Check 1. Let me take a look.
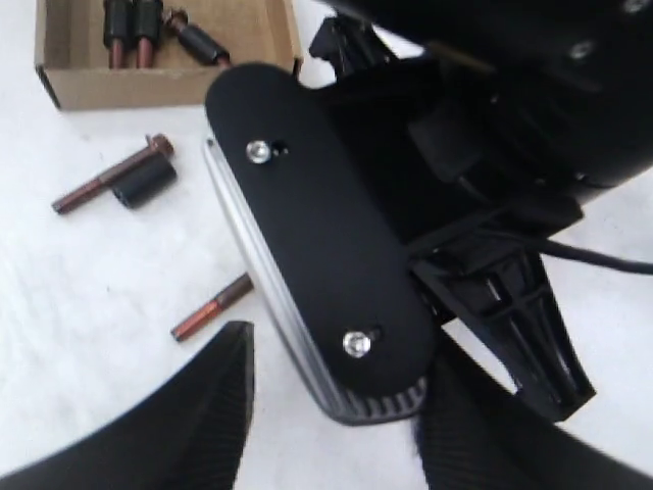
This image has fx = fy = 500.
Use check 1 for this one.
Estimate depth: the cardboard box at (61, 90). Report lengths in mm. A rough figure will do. 299mm
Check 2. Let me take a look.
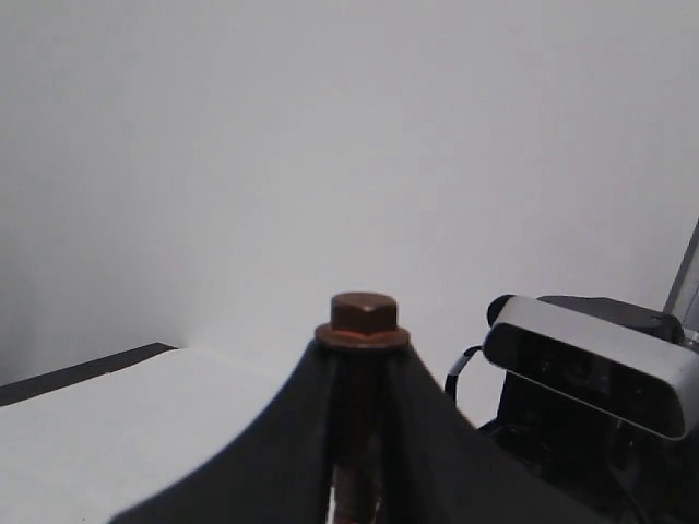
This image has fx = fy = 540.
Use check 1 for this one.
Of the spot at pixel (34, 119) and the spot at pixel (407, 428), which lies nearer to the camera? the spot at pixel (407, 428)
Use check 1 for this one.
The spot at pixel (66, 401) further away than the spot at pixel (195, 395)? yes
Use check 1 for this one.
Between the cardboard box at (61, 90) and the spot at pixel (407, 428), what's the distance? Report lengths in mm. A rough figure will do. 271mm
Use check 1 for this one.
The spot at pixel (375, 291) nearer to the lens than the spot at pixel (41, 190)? yes
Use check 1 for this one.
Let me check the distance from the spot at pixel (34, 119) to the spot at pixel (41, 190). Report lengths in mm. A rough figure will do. 53mm
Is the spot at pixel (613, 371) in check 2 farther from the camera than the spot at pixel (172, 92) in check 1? no
